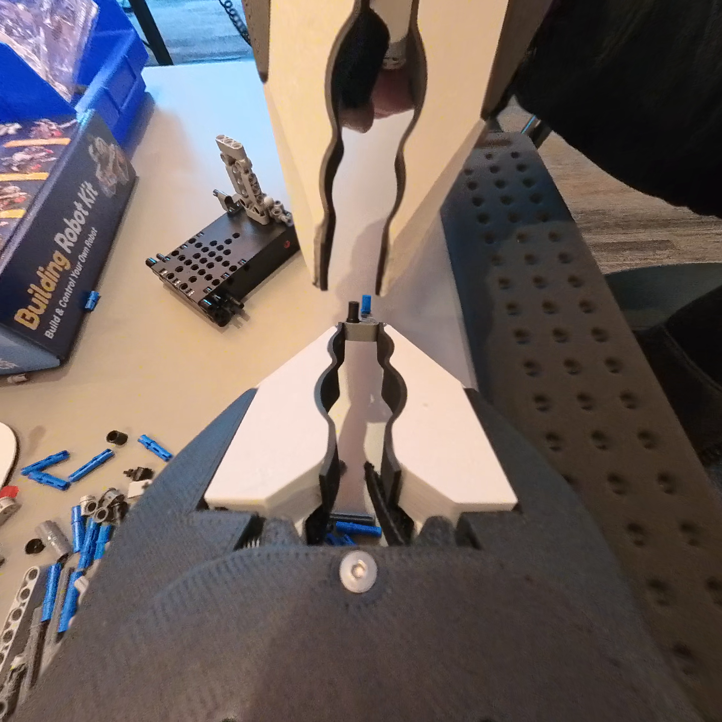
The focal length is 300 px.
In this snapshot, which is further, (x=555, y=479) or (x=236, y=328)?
(x=236, y=328)

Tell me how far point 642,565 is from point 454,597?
0.497 ft

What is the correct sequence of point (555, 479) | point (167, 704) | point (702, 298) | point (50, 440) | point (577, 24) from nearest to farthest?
1. point (167, 704)
2. point (555, 479)
3. point (577, 24)
4. point (50, 440)
5. point (702, 298)

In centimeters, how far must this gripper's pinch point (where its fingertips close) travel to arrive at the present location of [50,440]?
21.0

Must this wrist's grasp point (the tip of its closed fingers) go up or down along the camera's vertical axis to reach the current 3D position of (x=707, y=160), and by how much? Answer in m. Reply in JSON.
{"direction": "up", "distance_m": 0.115}

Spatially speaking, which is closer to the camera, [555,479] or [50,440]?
[555,479]

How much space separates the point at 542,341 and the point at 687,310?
130 mm

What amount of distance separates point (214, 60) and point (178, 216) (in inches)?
111.79

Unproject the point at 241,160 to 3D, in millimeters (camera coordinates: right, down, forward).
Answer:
(-77, -129, 195)

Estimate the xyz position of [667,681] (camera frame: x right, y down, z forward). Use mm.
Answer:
(42, 44, 41)

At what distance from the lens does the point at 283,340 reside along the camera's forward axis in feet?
0.72

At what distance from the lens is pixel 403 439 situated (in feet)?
0.25

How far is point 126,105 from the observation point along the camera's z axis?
33.4cm

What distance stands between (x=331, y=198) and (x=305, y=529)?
0.16 meters

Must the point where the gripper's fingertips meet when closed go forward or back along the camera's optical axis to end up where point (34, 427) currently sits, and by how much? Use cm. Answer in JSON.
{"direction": "forward", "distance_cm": 4.3}

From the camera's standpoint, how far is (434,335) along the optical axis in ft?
0.71

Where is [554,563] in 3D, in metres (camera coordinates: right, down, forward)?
(0.034, 0.036, 0.054)

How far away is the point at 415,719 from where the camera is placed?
1.43 inches

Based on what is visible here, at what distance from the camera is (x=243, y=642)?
4.2cm

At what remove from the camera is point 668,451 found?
0.16 metres

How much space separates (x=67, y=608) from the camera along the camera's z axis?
0.15 metres

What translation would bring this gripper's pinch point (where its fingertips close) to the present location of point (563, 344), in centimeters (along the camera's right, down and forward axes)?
(12.4, 0.5, 3.4)

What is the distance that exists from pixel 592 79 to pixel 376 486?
0.26 meters

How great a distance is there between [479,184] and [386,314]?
0.15 metres

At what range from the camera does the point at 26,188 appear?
214 mm

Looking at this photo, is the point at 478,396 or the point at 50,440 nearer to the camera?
the point at 478,396

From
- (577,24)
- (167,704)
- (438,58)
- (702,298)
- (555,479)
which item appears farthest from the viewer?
(702,298)
